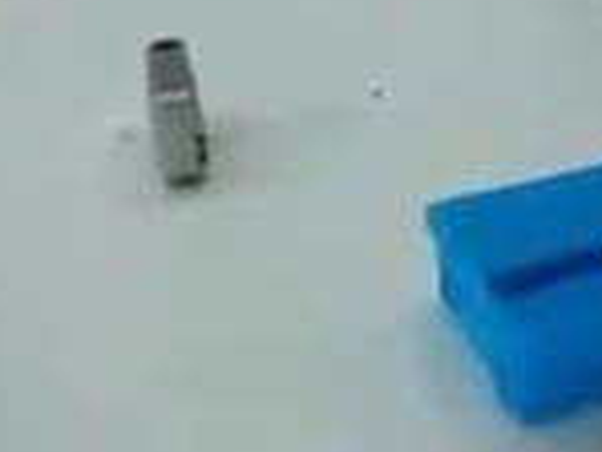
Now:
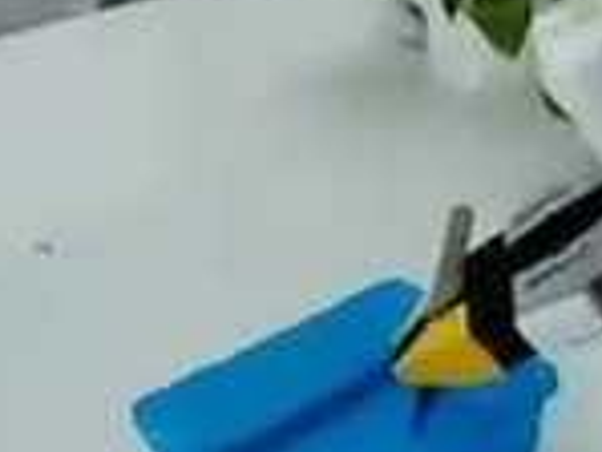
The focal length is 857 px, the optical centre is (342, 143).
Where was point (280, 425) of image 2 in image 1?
[563, 261]
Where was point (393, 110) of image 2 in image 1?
out of view
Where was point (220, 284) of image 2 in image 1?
[533, 143]
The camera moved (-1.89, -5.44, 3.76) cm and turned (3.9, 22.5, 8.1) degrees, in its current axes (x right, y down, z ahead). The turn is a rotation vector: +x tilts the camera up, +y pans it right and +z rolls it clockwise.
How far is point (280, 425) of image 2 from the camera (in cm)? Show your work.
In image 1: (563, 261)
Lens distortion: too large to triangulate
Depth by eye ≈ 42.3 cm
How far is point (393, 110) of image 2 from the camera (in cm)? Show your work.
In image 1: out of view, so can't triangulate
Depth by eye ≈ 79.3 cm
